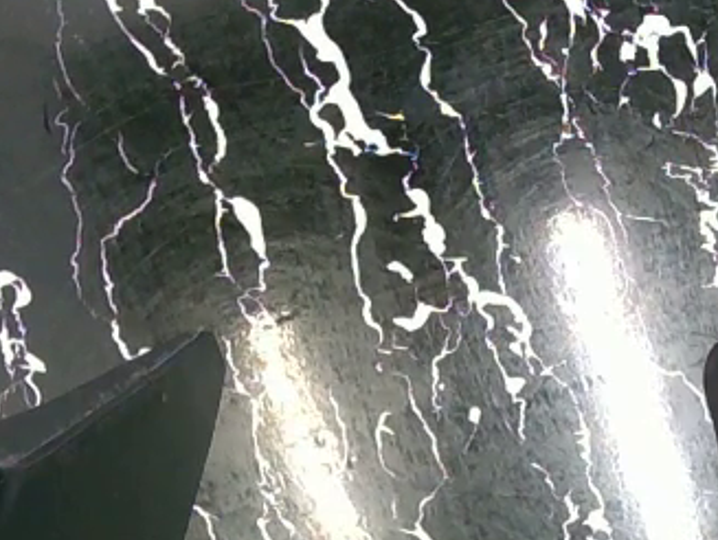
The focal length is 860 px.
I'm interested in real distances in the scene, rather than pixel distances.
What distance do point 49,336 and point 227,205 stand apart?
0.298 feet

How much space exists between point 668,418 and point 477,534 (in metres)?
0.10

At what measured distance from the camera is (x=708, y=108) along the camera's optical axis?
33.9 cm

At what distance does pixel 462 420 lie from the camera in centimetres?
36.0

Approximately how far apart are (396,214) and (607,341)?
0.339 ft

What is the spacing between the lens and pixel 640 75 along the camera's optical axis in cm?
33.9

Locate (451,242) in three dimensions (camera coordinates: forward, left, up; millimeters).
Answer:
(353, -39, 11)

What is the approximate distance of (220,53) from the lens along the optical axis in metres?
0.35

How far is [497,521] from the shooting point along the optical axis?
1.192 feet

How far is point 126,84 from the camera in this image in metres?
0.36

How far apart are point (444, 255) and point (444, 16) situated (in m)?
0.10

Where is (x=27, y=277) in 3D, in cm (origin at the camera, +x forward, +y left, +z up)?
(36.7, 13.3, -0.3)

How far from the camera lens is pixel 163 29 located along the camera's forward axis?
0.35 meters

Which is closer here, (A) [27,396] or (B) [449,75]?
(B) [449,75]

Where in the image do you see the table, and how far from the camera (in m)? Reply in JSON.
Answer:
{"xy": [492, 47], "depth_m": 0.343}

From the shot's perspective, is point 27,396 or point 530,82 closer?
point 530,82

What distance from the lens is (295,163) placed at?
13.95 inches
